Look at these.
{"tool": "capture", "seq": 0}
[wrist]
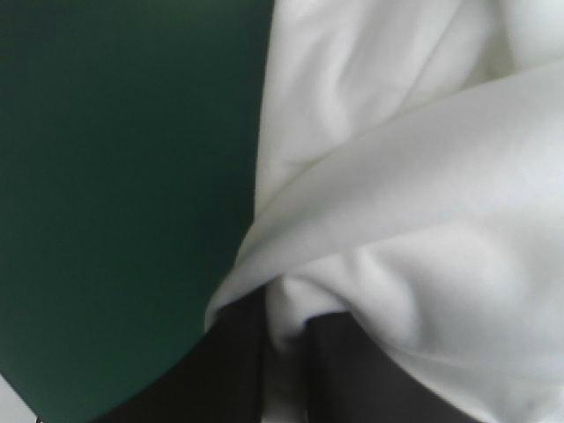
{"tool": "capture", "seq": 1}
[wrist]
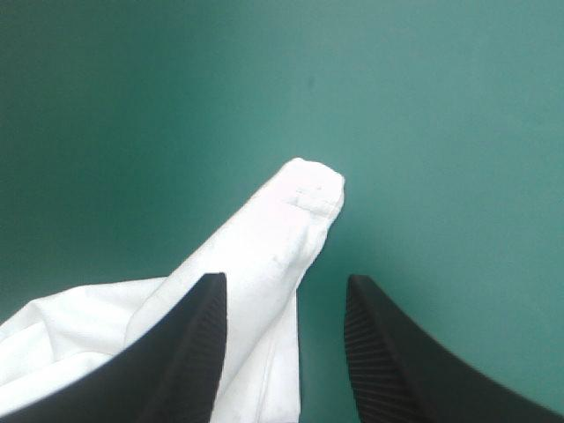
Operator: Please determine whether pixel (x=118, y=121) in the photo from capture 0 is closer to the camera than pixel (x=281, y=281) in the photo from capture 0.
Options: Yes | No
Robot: No
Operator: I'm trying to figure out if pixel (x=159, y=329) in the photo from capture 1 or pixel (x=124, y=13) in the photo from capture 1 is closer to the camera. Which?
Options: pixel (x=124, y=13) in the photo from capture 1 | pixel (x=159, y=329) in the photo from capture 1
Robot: pixel (x=159, y=329) in the photo from capture 1
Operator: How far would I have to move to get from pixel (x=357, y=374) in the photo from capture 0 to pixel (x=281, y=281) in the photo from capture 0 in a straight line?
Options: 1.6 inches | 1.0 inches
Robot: 1.0 inches
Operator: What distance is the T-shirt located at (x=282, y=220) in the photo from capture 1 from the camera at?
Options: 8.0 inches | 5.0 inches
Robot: 8.0 inches
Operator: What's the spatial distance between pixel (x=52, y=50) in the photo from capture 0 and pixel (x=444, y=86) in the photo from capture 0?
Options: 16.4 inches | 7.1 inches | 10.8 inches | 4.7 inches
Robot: 4.7 inches
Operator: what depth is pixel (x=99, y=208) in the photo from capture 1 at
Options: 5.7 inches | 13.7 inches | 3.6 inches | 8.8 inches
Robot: 8.8 inches
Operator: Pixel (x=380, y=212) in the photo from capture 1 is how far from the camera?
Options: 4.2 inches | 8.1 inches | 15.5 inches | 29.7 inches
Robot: 8.1 inches
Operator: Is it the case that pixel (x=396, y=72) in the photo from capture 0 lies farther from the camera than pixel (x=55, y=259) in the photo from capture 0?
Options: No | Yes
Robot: No
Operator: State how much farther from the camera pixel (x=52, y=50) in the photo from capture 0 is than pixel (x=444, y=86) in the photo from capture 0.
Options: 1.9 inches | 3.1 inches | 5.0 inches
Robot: 1.9 inches
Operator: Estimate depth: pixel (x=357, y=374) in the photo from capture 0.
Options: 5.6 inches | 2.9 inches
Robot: 2.9 inches
